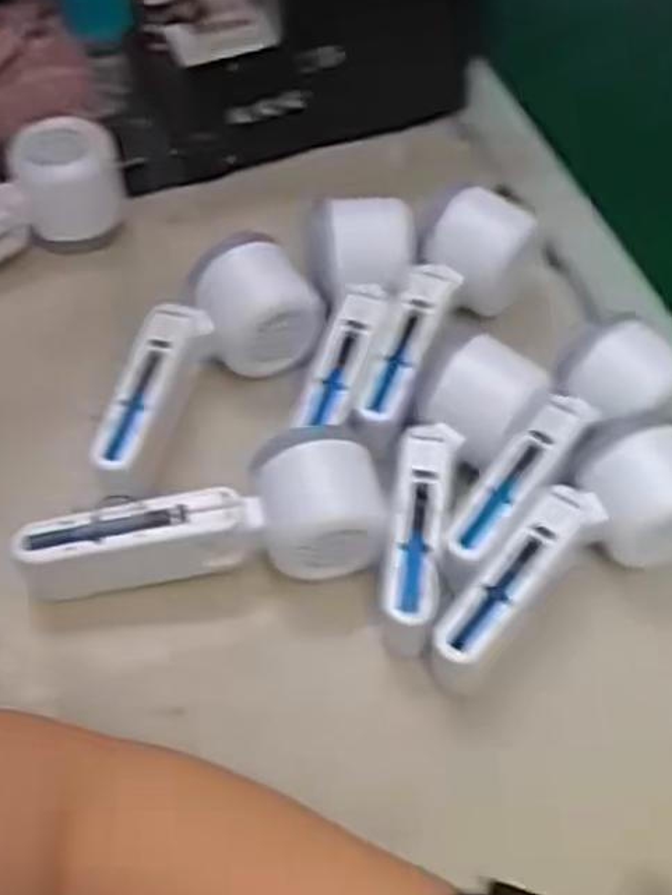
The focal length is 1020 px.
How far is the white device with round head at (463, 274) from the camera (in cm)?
53.5
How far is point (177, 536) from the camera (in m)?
0.457
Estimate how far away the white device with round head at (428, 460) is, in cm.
49.1
